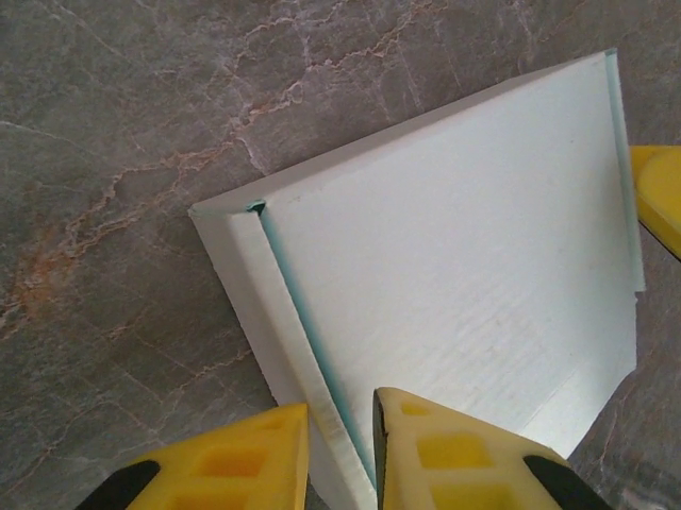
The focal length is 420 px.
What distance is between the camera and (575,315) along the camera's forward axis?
0.479ft

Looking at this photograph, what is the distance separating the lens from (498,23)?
7.04 inches

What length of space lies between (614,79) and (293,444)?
168 mm

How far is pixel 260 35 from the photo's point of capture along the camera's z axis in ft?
0.402

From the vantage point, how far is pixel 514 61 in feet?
0.611

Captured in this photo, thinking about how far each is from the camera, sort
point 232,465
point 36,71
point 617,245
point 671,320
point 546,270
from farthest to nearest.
point 671,320 > point 617,245 > point 546,270 > point 36,71 > point 232,465

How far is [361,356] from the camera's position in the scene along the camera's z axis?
9.7cm

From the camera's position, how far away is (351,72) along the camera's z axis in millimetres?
141

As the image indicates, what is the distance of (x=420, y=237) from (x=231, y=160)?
0.058m

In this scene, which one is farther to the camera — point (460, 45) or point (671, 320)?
point (671, 320)

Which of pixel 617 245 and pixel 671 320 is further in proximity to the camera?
pixel 671 320

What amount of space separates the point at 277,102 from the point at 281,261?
6.4cm

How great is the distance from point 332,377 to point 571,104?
0.122 m

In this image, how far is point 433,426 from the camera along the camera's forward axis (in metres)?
0.071

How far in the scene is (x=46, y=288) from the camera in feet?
0.324

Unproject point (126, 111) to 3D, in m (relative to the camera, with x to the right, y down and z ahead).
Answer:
(-0.053, -0.037, 0.105)

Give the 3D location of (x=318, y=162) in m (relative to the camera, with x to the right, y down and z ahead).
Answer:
(-0.005, -0.026, 0.115)

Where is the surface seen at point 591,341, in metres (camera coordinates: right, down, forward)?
(0.095, 0.032, 0.154)

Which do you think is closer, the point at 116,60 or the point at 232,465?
the point at 232,465

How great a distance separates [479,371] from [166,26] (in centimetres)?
12.8

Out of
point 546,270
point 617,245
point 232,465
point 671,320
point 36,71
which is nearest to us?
point 232,465

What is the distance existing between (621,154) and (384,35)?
0.100 meters

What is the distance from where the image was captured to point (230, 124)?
120 millimetres
